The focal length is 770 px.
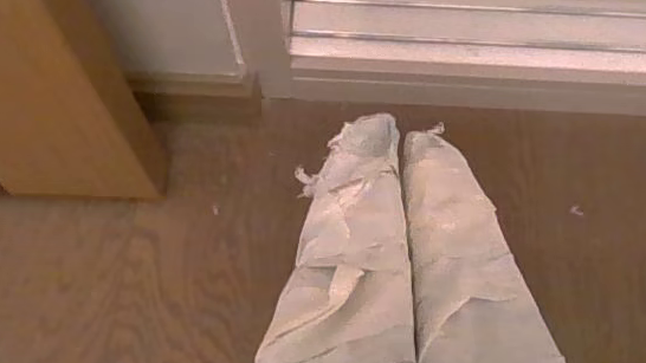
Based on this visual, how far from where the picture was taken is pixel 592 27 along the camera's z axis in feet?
2.53

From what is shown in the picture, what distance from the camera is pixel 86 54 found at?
21.65 inches

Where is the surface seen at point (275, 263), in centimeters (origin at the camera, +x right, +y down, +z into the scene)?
(-4.7, 8.0, 75.7)

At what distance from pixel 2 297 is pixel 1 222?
3.14 inches

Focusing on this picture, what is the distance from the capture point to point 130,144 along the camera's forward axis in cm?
66.3

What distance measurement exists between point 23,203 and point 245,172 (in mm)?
233

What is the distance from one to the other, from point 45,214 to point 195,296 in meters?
0.18

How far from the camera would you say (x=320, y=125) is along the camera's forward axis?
816 mm

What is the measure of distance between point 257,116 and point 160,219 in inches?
5.86

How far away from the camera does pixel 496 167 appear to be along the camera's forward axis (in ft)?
2.60

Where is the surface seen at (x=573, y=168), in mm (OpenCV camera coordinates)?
(258, -13, 792)

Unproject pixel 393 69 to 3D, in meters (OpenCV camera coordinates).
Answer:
(0.071, -0.114, 0.781)

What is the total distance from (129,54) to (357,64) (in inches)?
8.87

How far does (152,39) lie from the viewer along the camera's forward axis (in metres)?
0.71

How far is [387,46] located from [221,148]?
203mm

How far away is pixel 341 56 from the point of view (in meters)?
0.77

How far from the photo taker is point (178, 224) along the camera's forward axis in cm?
77.9

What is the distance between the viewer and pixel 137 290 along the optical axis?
0.75m
